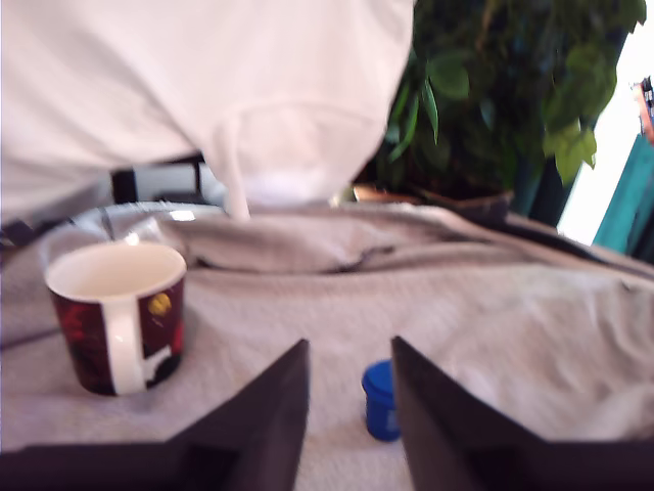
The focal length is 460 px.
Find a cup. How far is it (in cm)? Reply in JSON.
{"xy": [118, 318], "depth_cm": 28.2}
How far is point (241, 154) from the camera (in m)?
0.45
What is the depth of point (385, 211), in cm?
52.8
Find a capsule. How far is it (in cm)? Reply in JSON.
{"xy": [380, 402], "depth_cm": 26.9}
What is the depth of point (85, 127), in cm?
37.5
